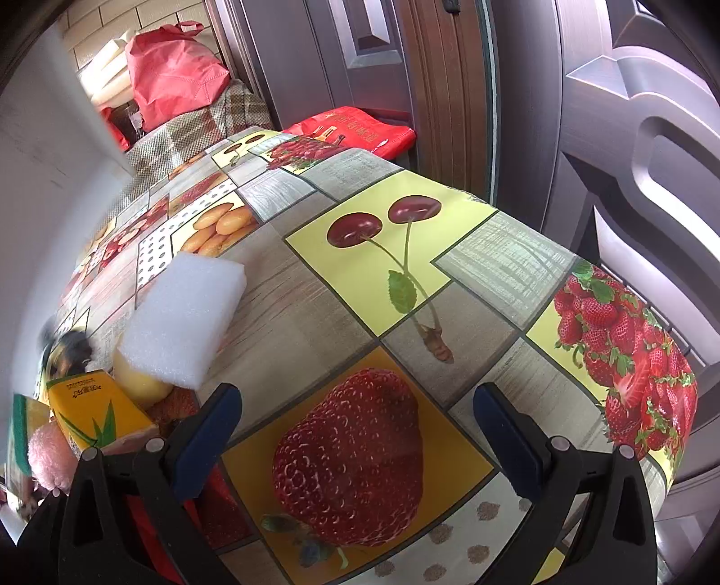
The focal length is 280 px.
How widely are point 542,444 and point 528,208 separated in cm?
44.7

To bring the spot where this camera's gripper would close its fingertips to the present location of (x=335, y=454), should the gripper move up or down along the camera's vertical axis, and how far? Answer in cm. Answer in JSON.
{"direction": "down", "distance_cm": 2.9}

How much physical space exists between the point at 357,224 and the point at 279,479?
6.70 inches

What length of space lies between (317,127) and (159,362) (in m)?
0.71

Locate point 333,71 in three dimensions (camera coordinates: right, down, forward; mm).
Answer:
(-64, -644, 560)

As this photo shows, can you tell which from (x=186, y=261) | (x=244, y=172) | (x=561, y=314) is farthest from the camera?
(x=244, y=172)

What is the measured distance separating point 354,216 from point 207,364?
146mm

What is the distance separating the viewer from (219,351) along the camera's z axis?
0.507ft

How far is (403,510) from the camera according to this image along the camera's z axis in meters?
0.09

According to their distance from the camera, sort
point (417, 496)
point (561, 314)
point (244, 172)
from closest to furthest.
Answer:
point (417, 496) < point (561, 314) < point (244, 172)

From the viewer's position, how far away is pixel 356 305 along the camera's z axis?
0.501 feet

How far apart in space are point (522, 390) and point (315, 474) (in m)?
0.10

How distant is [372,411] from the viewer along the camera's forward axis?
117 mm

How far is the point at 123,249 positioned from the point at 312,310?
0.38 meters

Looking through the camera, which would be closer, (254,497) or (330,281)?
(254,497)

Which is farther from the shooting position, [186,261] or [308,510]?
[186,261]

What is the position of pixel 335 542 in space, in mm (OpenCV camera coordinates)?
(-9, 99, 84)

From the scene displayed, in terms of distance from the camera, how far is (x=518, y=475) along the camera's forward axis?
0.211ft

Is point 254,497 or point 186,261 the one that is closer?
point 254,497

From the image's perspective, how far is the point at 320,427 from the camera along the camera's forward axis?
11.7 cm

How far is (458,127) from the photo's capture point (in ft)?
0.92

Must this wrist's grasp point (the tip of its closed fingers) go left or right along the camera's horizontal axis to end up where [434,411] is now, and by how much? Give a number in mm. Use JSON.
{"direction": "right", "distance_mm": 33}

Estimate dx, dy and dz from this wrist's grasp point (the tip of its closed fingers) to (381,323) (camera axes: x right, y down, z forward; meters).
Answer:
(0.012, -0.027, 0.013)

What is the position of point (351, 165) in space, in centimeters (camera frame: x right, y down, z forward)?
(-0.5, -14.0, 25.4)

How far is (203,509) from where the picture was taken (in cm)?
9.6

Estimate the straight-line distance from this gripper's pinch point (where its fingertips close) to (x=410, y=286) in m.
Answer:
0.06

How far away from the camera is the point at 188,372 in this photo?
0.12 meters
